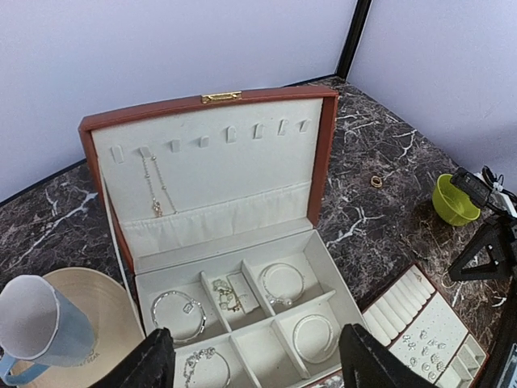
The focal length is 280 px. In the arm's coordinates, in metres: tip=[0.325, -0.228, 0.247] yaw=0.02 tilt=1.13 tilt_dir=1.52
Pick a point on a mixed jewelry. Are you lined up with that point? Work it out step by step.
Mixed jewelry: at (192, 303)
Spot straight below the gripper: (230, 376)
Offset right in the picture ≈ -0.048 m
Offset up in the picture ≈ 0.087 m
Picture right, in the arm's axes = (cos(yaw), sin(yaw)) = (cos(0.02), sin(0.02)) = (1.000, 0.020)
Picture up, in the arm's axes = (-sin(yaw), cos(yaw)) = (-0.020, 1.000)
Move = offset right · picture right + offset up · picture up = -0.048 · (1.000, 0.020) + 0.087 · (-0.020, 1.000) = (-0.050, 0.086) m
New position = tip + move = (0.325, -0.228) + (-0.050, 0.086) = (0.275, -0.142) m
Length of the move = √((-0.050)² + 0.086²) = 0.099 m
Lined up (within 0.02 m)? 0.099 ≥ 0.02, so no
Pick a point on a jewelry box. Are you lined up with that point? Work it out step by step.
Jewelry box: at (211, 181)
Spot straight below the gripper: (230, 376)
Offset right in the picture ≈ -0.031 m
Offset up in the picture ≈ 0.168 m
Picture right, in the arm's axes = (cos(yaw), sin(yaw)) = (cos(0.02), sin(0.02)) = (1.000, 0.020)
Picture up, in the arm's axes = (-sin(yaw), cos(yaw)) = (-0.020, 1.000)
Move = offset right · picture right + offset up · picture up = -0.031 · (1.000, 0.020) + 0.168 · (-0.020, 1.000) = (-0.034, 0.167) m
New position = tip + move = (0.325, -0.228) + (-0.034, 0.167) = (0.291, -0.061) m
Length of the move = √((-0.034)² + 0.167²) = 0.170 m
Lined up (within 0.02 m)? 0.170 ≥ 0.02, so no
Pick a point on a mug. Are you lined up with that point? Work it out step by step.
Mug: at (45, 331)
Spot straight below the gripper: (230, 376)
Offset right in the picture ≈ -0.217 m
Offset up in the picture ≈ 0.013 m
Picture right, in the arm's axes = (cos(yaw), sin(yaw)) = (cos(0.02), sin(0.02)) = (1.000, 0.020)
Picture up, in the arm's axes = (-sin(yaw), cos(yaw)) = (-0.020, 1.000)
Move = offset right · picture right + offset up · picture up = -0.217 · (1.000, 0.020) + 0.013 · (-0.020, 1.000) = (-0.217, 0.009) m
New position = tip + move = (0.325, -0.228) + (-0.217, 0.009) = (0.108, -0.219) m
Length of the move = √((-0.217)² + 0.009²) = 0.217 m
Lined up (within 0.02 m)? 0.217 ≥ 0.02, so no
